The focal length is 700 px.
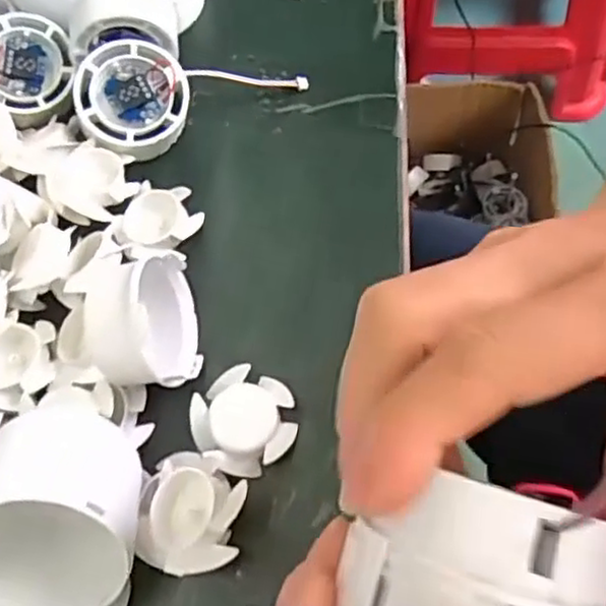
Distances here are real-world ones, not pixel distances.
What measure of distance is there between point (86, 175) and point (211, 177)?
60mm

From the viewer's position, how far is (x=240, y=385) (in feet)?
0.94

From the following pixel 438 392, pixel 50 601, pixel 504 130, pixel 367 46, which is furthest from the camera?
pixel 504 130

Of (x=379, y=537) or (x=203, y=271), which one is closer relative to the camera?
(x=379, y=537)

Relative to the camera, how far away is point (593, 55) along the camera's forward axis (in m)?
1.06

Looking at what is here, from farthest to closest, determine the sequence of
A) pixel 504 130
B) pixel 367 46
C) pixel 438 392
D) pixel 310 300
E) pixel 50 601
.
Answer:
pixel 504 130
pixel 367 46
pixel 310 300
pixel 50 601
pixel 438 392

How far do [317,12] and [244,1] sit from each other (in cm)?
4.2

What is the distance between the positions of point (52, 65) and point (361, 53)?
0.16 meters

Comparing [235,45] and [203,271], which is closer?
[203,271]

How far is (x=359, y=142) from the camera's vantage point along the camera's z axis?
0.34m

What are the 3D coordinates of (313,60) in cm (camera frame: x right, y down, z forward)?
(0.5, -12.7, 35.7)

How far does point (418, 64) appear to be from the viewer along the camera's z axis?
1091 mm

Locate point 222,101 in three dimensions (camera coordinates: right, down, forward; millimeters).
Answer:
(-42, -105, 352)

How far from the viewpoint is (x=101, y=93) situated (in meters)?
0.32

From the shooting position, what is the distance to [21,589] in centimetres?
24.2

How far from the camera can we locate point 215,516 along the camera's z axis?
249mm

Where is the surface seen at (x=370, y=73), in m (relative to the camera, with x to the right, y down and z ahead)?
(0.033, -0.117, 0.351)

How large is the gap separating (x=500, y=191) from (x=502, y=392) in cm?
84.5

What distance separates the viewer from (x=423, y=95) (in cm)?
92.1

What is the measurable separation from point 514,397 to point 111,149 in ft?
0.77

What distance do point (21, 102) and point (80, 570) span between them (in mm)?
229

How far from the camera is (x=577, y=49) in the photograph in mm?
1037
